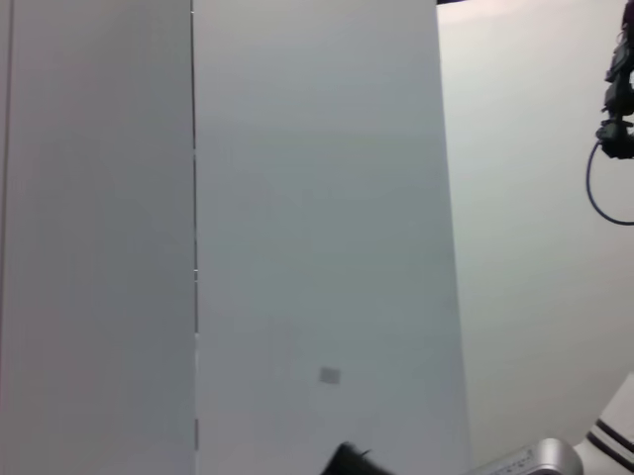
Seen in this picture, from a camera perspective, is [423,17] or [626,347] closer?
[423,17]

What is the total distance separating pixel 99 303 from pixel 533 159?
4.366ft

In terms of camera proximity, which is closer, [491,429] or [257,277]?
[257,277]

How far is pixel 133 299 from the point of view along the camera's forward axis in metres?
0.75

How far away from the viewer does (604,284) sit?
5.207 feet

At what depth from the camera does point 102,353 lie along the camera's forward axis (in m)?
0.68

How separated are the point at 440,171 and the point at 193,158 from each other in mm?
380

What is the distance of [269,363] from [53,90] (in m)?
0.48

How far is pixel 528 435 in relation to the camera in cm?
157.4

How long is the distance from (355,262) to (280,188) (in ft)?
0.53

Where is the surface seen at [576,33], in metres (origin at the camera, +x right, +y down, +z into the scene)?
(0.728, -0.570, 1.673)

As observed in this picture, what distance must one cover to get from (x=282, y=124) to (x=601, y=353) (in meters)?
1.12

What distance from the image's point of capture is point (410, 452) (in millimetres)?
879

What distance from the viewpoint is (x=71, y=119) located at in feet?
2.12

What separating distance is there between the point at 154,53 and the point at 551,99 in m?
1.22

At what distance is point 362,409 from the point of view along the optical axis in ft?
2.91

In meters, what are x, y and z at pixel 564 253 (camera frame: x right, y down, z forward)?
(0.673, 0.036, 1.615)

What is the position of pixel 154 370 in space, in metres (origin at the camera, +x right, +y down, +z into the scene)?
(-0.202, 0.169, 0.782)

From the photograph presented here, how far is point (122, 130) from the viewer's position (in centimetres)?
74.2

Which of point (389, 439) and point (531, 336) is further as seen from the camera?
point (531, 336)

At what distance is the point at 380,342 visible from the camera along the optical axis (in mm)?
901
